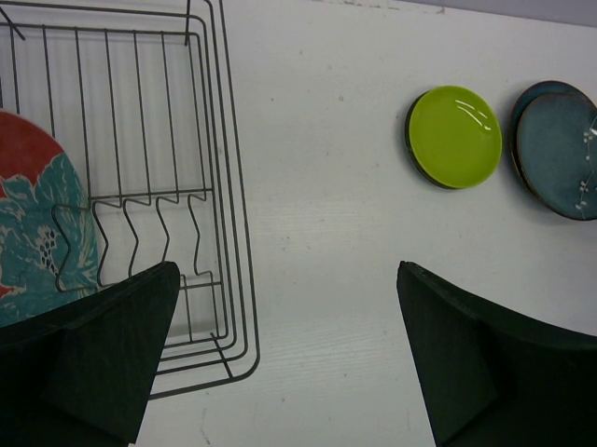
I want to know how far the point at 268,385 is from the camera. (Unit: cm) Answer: around 44.2 cm
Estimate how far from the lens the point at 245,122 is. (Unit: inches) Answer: around 18.2 in
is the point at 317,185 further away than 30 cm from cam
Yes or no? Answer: yes
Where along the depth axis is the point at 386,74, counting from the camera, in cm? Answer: around 52.5 cm
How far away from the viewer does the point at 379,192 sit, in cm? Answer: around 50.5 cm
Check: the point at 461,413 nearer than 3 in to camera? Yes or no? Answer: no
